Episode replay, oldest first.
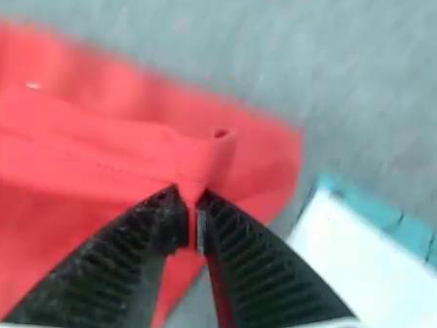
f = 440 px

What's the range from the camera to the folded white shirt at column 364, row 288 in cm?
28.7
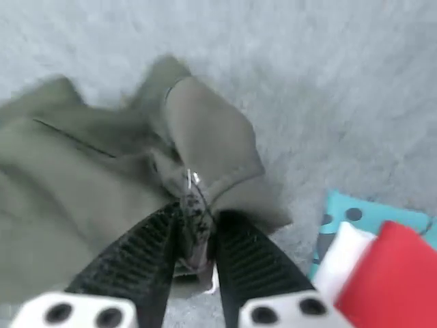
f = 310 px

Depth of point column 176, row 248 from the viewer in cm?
11.6
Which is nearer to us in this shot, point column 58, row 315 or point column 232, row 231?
point column 58, row 315
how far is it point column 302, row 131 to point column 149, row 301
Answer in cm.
15.2
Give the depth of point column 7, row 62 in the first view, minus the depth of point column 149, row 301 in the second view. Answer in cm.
16.4
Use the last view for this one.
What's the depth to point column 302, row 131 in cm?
20.3
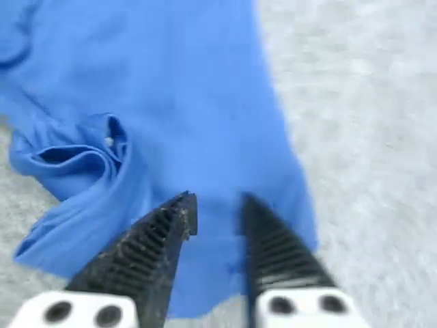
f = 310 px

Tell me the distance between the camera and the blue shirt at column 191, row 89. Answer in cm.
18.2
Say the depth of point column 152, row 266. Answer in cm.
9.2
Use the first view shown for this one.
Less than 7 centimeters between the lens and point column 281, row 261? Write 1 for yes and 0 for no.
0
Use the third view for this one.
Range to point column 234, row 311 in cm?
23.2
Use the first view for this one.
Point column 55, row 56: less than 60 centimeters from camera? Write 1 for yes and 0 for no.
1
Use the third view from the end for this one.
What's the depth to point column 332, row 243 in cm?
28.3
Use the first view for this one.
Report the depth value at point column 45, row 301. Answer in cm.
8.8
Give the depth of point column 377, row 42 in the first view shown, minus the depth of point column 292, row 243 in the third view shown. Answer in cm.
22.1
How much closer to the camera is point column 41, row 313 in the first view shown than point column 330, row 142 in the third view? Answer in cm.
14.3
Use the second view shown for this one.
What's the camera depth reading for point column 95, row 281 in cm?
8.2
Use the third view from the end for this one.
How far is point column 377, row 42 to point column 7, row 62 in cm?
25.1
